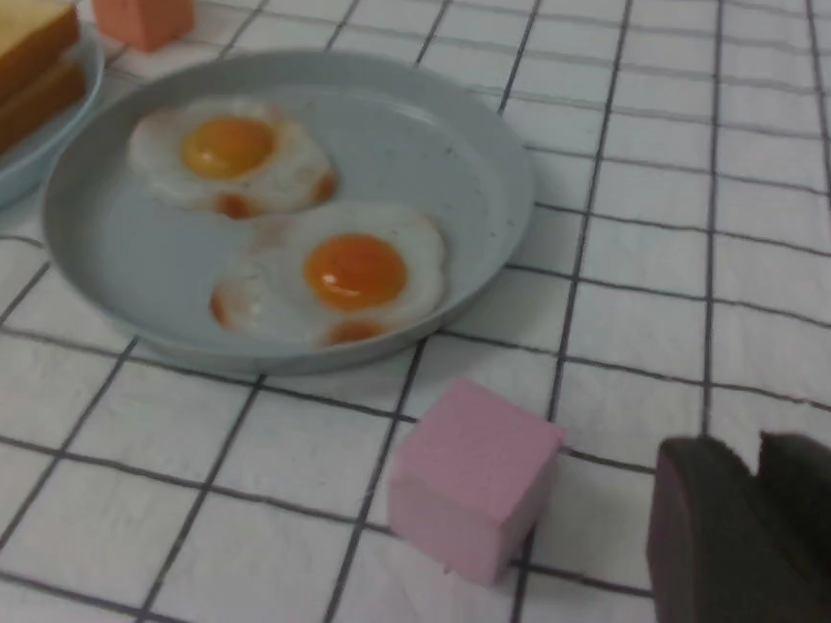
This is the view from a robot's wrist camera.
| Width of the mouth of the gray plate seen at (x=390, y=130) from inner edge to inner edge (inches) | 7 inches |
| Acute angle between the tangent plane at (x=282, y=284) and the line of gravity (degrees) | 82 degrees |
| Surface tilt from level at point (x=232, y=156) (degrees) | 14 degrees |
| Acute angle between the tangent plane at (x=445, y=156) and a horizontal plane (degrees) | 1 degree |
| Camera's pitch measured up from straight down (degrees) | 44 degrees |
